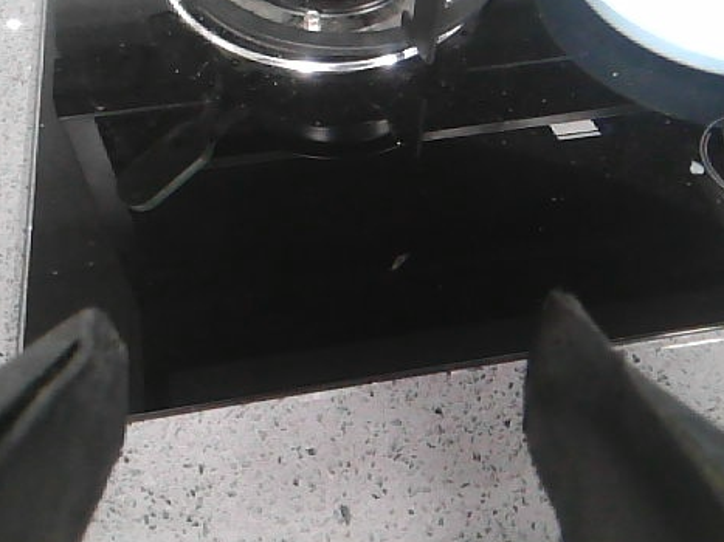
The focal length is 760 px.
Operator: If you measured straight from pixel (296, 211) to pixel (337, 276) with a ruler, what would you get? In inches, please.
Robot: distance from pixel (296, 211) to pixel (337, 276) is roughly 1.4 inches
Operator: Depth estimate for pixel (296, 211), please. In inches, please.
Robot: In camera coordinates, pixel (296, 211) has a depth of 12.5 inches.
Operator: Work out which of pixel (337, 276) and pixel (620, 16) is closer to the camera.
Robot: Of pixel (337, 276) and pixel (620, 16), the one in front from the camera's view is pixel (337, 276).
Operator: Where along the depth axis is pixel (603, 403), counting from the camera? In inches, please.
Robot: The estimated depth of pixel (603, 403) from the camera is 3.8 inches.
